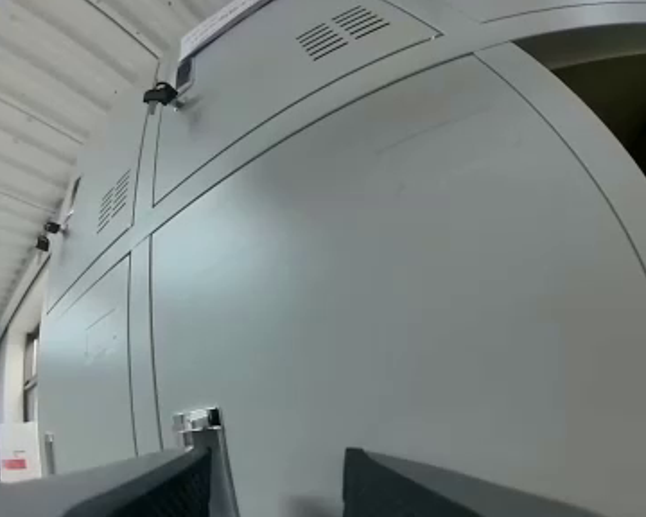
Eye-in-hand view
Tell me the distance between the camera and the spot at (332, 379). 114 mm
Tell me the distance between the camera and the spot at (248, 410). 122 mm
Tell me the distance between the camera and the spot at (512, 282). 104 mm
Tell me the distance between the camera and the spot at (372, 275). 126 mm
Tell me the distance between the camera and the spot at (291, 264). 144 mm
